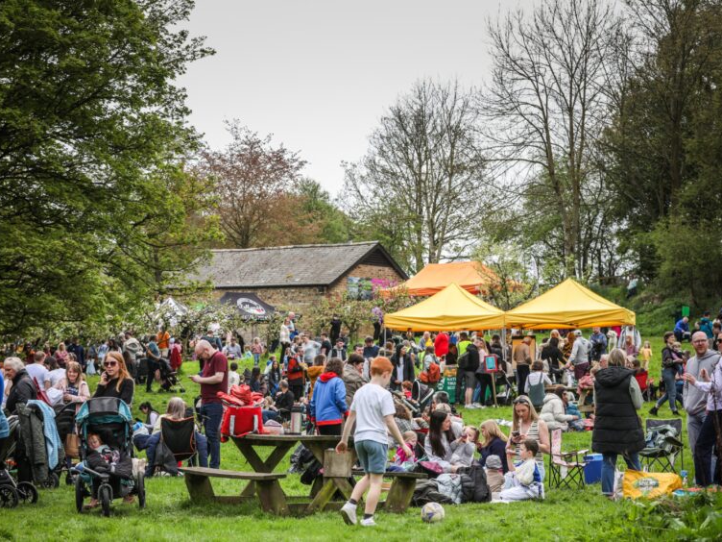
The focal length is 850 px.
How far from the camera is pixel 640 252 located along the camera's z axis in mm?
38723

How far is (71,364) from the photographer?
14098 mm

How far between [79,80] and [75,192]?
2299 mm

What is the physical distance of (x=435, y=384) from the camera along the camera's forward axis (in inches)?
754

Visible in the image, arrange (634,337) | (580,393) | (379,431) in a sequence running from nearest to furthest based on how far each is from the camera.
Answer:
(379,431) < (580,393) < (634,337)

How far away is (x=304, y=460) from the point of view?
12007 mm

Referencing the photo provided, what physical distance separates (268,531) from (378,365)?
1820mm

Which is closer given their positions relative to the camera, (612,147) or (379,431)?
(379,431)

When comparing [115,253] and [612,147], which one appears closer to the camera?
[115,253]

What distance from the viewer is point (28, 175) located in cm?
1790

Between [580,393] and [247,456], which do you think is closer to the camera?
[247,456]

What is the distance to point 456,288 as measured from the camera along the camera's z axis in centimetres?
2125

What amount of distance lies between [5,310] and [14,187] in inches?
107

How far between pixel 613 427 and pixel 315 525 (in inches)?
145

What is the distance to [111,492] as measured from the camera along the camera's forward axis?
8.92m

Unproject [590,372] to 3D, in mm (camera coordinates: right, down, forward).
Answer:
(4569, 2013, 16995)

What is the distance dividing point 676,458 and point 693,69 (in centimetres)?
2638

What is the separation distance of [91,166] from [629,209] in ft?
92.8

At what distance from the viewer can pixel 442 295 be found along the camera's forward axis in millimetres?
21026

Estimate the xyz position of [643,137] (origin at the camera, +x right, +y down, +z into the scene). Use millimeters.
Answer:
(12367, -5816, 37438)

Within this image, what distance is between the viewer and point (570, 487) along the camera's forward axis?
10674 millimetres

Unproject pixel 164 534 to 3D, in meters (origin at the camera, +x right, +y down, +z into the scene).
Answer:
(-1.76, 2.36, 7.62)

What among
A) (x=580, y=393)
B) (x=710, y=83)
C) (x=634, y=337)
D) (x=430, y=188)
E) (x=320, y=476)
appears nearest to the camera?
(x=320, y=476)
